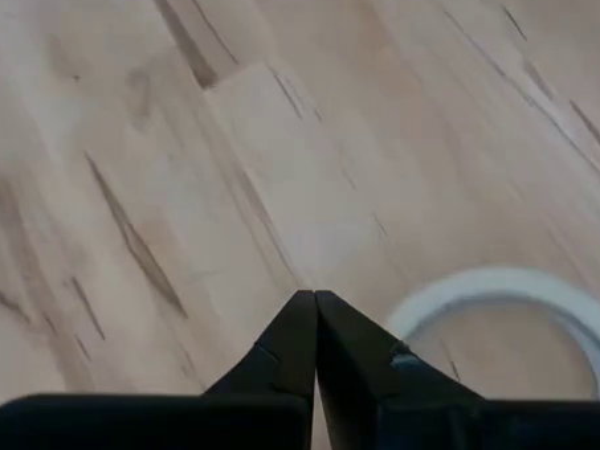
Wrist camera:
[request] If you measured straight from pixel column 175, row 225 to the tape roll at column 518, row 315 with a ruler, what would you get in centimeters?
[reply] It comes to 15.4 cm.
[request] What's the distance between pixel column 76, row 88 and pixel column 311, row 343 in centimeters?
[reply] Estimated: 21.2 cm.
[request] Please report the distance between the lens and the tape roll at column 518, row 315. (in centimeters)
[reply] Roughly 17.5 cm.
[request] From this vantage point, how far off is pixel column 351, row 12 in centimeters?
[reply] I'd say 19.9 cm.
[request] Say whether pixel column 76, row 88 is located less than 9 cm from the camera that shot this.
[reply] No.
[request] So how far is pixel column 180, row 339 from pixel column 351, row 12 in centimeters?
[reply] My estimate is 17.2 cm.
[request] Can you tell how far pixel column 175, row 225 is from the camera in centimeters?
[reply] That's 20.5 cm.
